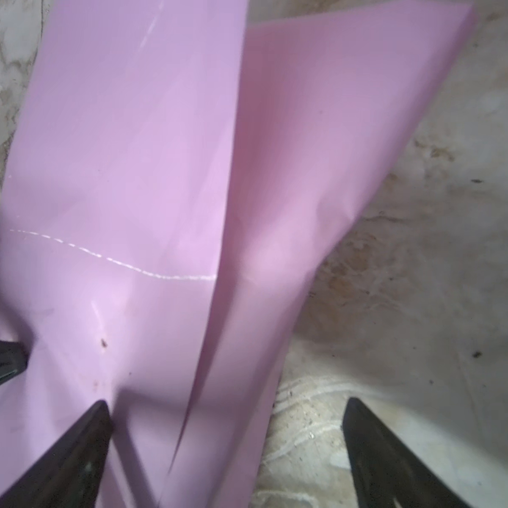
Q: What's the approach distance from the fingertips to the paper at (125,186)?
A: 1.7 centimeters.
Q: You're trying to reach the paper at (125,186). Move left or right?
A: Left.
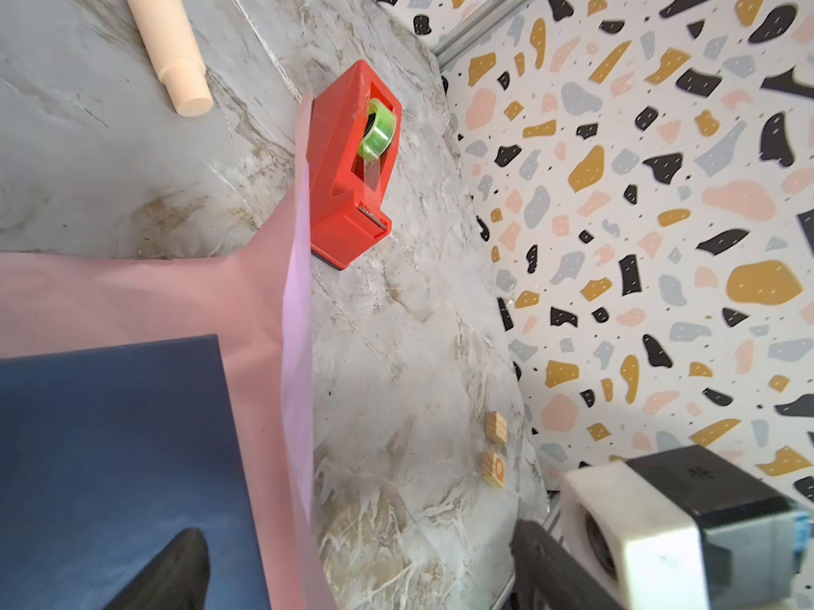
Q: What's the approach distance from the fingertips to the beige plastic toy microphone at (163,0)?
A: 24.1 centimeters.
Q: You're trying to reach the beige plastic toy microphone at (163,0). Move left or right?
A: Left.
